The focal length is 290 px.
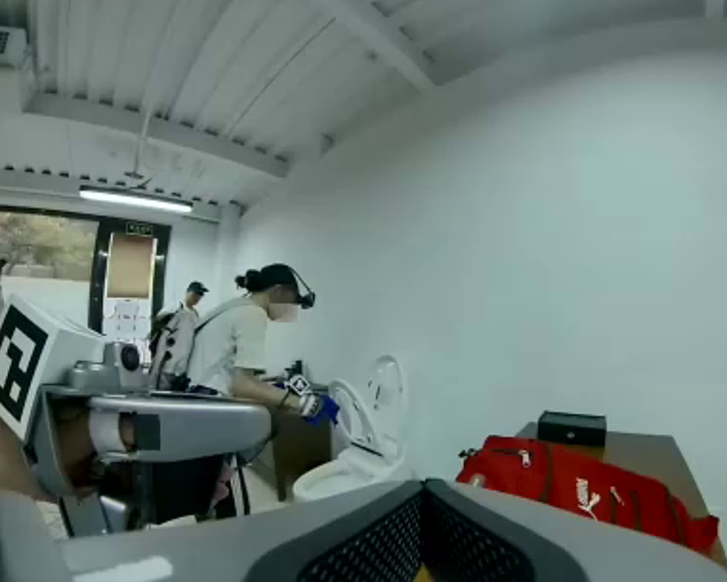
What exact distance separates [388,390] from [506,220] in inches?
43.18

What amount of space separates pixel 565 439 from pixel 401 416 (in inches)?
34.16

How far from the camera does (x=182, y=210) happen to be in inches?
124.48

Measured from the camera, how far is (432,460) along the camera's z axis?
1.323 metres

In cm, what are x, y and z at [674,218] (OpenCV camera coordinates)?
(114.5, -35.3, 72.2)

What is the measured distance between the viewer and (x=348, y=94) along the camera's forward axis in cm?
211.5

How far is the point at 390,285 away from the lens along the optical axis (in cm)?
173.5

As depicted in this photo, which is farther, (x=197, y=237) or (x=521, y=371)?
(x=197, y=237)

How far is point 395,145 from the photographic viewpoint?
190.9 centimetres

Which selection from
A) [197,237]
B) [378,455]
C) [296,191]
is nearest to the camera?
[378,455]

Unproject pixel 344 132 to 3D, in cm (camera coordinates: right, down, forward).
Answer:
(-19.7, -134.1, 242.1)

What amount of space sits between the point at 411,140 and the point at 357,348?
4.561 ft

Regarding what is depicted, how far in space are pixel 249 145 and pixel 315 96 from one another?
978 millimetres

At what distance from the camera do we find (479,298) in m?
1.296

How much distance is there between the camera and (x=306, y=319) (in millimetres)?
2379

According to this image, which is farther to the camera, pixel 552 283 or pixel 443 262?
pixel 443 262

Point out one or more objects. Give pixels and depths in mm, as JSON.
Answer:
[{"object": "bag", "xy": [581, 485], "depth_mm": 343}]

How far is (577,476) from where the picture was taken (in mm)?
364
